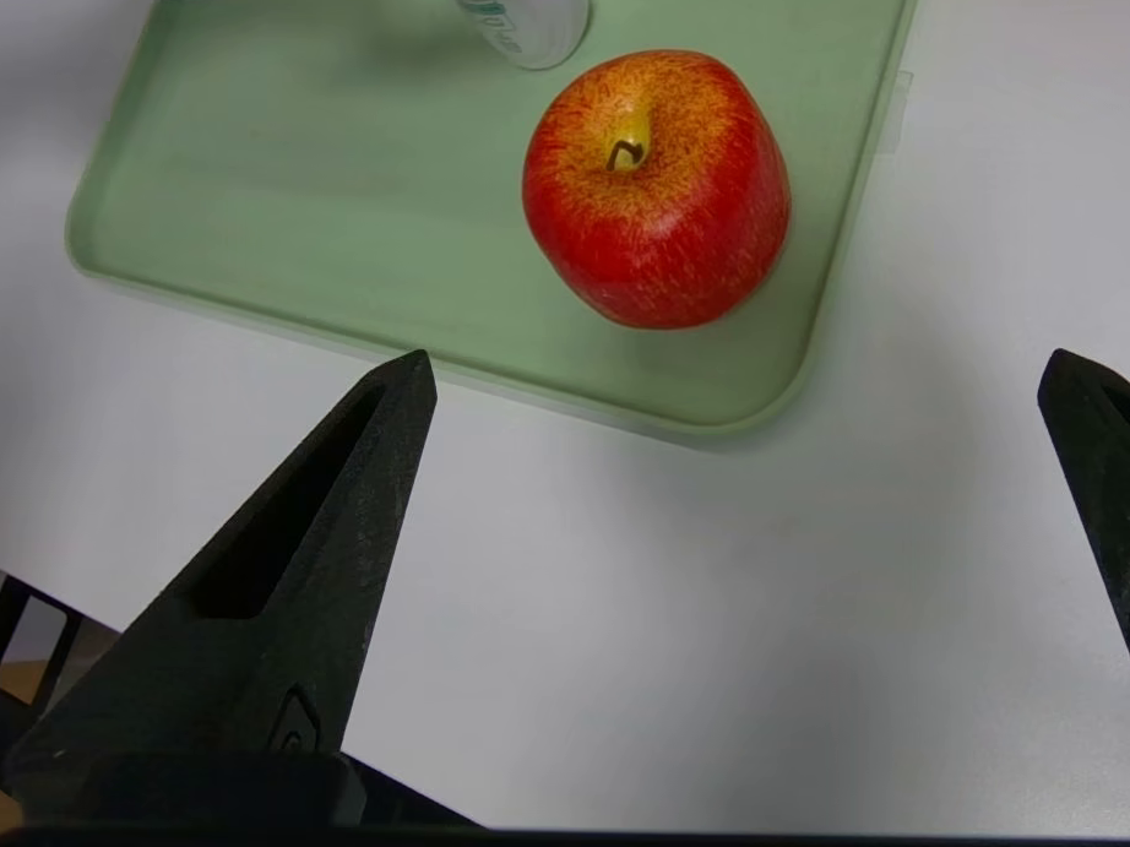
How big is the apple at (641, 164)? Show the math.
Actual size ≈ 7.9 cm
Endpoints: (586, 73), (729, 310)
Apparent size = √((729 − 586)² + (310 − 73)²) = 277 px
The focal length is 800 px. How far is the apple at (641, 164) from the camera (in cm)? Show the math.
Depth = focal length × actual size / apparent size = 800 × 7.9 / 277 = 22.8 cm
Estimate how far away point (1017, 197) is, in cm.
24.8
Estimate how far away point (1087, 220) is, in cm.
23.9
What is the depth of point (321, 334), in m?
0.33
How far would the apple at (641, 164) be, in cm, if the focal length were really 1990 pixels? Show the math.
Depth = focal length × actual size / apparent size = 1990 × 7.9 / 277 = 56.8 cm
